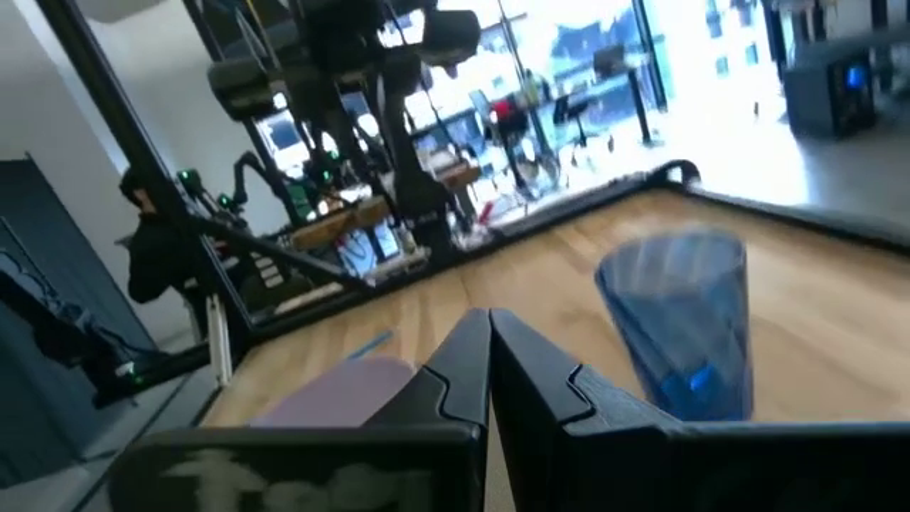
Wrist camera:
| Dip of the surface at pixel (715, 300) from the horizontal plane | 83° |
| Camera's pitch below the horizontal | 19° |
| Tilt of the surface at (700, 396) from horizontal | 84° |
